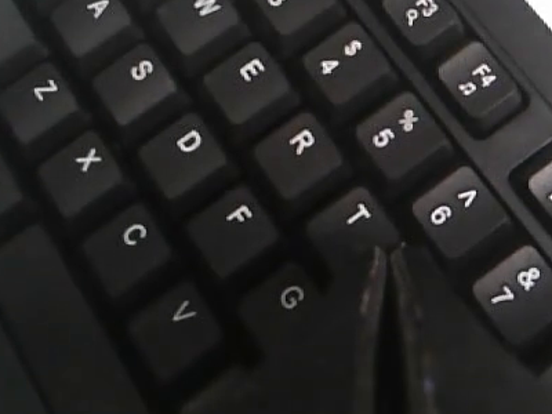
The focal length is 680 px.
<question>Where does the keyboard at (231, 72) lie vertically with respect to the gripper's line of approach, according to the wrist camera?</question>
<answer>Offset is 3.7 centimetres up.</answer>
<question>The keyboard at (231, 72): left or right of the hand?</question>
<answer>Left!</answer>
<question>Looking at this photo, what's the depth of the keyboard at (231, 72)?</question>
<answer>Roughly 14.4 centimetres.</answer>
